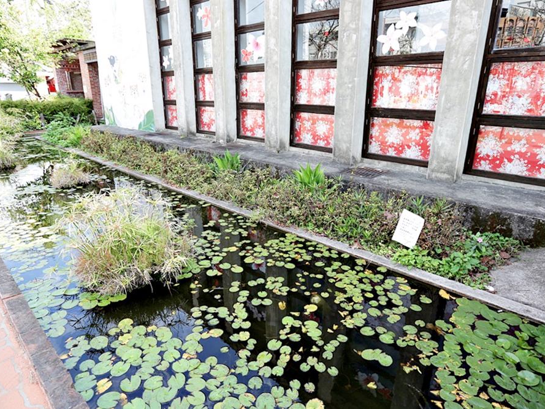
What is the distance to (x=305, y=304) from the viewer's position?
3223mm

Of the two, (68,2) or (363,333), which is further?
(68,2)

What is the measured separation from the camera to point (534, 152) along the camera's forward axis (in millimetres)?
4407

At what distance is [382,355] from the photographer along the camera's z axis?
2572 mm

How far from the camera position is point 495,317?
2.92 meters

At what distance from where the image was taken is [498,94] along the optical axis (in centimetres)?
458

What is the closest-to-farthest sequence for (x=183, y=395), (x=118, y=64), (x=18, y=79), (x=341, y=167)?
1. (x=183, y=395)
2. (x=341, y=167)
3. (x=118, y=64)
4. (x=18, y=79)

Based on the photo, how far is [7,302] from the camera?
311 cm

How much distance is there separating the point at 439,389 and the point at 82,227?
11.5 feet

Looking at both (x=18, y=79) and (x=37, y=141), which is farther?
(x=18, y=79)

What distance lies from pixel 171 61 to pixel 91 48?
7.37 meters

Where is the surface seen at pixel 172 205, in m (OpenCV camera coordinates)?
(-1.75, 0.01, 5.99)

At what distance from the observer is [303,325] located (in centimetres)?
293

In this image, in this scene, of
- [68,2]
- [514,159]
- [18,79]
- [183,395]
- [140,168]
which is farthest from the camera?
[68,2]

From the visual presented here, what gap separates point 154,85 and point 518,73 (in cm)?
960

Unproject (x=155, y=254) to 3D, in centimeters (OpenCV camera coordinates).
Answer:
(-123, 53, 361)

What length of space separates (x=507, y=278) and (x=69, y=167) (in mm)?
8013

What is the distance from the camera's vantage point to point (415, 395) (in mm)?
2221

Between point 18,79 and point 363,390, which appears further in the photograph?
point 18,79

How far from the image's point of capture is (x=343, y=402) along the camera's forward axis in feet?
7.23

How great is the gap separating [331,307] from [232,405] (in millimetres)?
1324

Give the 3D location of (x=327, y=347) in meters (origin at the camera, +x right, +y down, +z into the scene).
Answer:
(0.44, 1.13, 2.66)

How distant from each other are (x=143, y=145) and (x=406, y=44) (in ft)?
22.7
